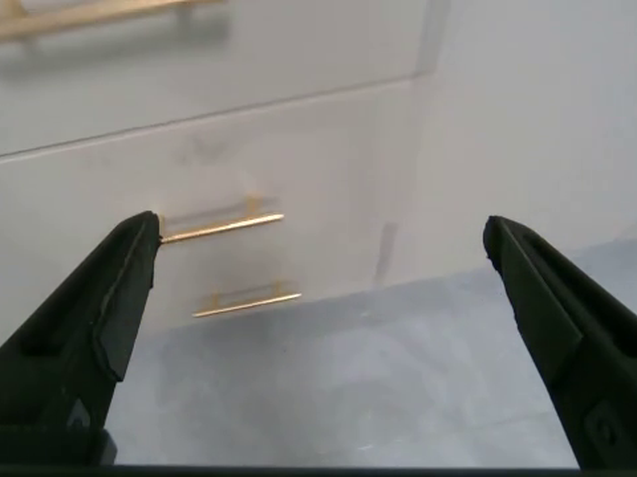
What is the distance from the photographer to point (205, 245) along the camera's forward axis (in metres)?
0.532

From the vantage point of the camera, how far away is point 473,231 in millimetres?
707

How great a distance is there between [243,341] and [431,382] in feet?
1.105

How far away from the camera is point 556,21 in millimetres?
378

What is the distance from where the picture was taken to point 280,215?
20.31 inches

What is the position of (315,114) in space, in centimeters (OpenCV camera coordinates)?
(-0.4, -11.2, 39.1)

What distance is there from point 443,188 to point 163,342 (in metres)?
0.571

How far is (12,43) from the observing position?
0.260m

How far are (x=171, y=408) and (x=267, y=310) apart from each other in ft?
0.786

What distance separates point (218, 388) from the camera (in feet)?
2.486

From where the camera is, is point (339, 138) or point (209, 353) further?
point (209, 353)

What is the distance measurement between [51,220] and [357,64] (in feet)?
1.081

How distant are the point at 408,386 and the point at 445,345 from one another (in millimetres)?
99

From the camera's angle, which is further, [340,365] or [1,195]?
[340,365]

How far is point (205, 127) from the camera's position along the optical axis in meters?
0.366

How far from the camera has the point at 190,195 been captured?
44.0cm

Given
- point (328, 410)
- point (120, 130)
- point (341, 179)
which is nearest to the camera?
point (120, 130)

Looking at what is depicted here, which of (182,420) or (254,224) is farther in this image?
(182,420)

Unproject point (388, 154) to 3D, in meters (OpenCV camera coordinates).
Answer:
(0.075, -0.092, 0.476)

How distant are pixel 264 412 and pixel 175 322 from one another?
217mm

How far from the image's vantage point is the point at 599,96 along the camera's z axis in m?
0.488

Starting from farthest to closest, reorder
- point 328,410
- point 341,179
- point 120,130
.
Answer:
point 328,410
point 341,179
point 120,130

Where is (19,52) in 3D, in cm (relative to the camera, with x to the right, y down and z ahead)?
(-19.3, -12.0, 26.6)
